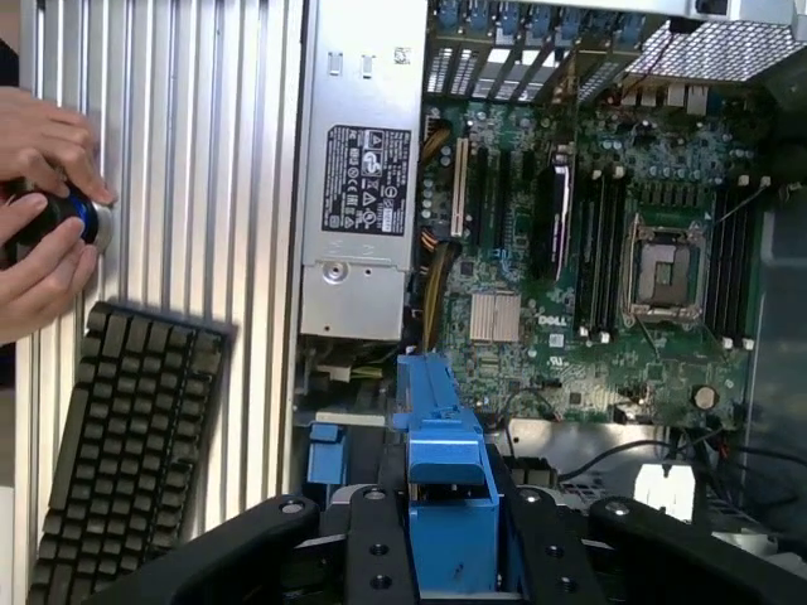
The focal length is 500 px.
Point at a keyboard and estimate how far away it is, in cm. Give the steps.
Location: (127, 455)
Edge pixels: (60, 451), (192, 481)
Span in pixels = √((192 − 60)² + (481 − 451)²) = 135 px
True span ≈ 12.0 cm
Depth = focal length × true span ÷ span in pixels = 500 × 12.0 ÷ 135 = 44.4 cm
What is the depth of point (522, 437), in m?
0.477
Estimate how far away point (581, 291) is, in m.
0.451
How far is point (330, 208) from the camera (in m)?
0.303
